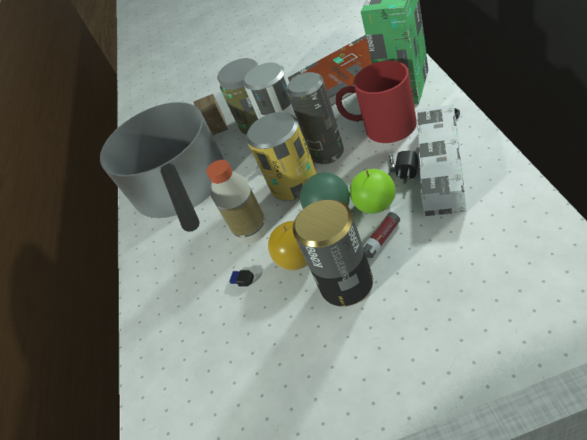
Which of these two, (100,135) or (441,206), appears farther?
(100,135)

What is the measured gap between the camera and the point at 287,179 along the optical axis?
0.737m

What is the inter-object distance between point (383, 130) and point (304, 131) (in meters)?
0.118

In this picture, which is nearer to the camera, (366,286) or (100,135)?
(366,286)

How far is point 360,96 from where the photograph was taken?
2.472 ft

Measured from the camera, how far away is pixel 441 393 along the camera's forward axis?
52.5cm

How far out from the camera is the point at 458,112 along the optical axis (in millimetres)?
780

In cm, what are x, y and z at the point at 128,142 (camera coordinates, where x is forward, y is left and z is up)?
(88.5, 27.2, 12.9)

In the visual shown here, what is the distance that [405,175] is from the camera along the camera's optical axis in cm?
72.4

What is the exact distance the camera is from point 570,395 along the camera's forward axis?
0.260 meters

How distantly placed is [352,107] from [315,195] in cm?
26.3

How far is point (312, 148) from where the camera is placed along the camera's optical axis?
2.568ft

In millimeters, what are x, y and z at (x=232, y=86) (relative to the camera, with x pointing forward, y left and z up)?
(832, 95, 210)

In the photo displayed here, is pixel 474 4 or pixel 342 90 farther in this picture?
pixel 474 4

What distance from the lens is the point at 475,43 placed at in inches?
50.75

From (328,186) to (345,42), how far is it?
46.2 centimetres

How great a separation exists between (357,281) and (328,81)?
44.8 cm
